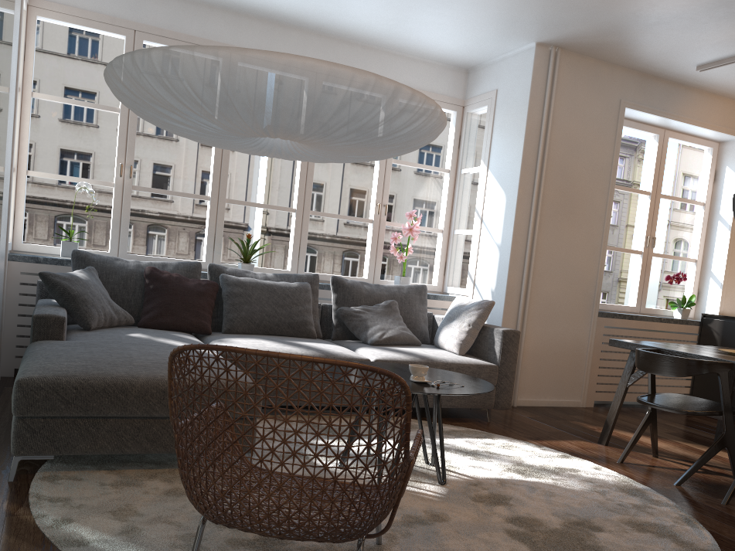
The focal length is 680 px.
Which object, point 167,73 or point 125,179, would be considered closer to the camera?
point 167,73

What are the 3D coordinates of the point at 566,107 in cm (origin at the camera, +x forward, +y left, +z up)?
(544, -156, 131)

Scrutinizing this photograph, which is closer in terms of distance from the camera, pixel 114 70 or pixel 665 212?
pixel 114 70

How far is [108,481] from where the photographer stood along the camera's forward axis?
105 inches

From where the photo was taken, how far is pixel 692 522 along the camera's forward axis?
114 inches

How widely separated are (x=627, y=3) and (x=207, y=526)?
4.00 metres

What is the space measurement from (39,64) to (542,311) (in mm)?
60682

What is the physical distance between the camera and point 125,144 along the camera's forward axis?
16.5ft

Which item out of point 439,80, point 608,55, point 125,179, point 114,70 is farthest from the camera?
point 439,80

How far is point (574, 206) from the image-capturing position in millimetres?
5530

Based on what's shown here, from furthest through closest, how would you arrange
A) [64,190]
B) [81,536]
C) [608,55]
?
[64,190] → [608,55] → [81,536]

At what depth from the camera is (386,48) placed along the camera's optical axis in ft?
19.1

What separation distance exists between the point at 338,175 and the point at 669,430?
5155 cm

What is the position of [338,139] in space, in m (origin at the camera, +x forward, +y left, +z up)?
(2.82, 0.12, 0.55)

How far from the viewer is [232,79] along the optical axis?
2.43 metres

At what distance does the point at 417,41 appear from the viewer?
18.2ft

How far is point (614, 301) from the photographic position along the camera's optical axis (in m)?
57.5

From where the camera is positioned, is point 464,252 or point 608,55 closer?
point 608,55

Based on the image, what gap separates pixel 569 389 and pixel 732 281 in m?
2.04

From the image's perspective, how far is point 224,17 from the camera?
529 cm

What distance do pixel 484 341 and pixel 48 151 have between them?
59.5 m

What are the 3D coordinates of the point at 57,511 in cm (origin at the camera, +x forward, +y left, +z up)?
(230, 106, -81)

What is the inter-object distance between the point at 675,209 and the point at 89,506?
51601 mm
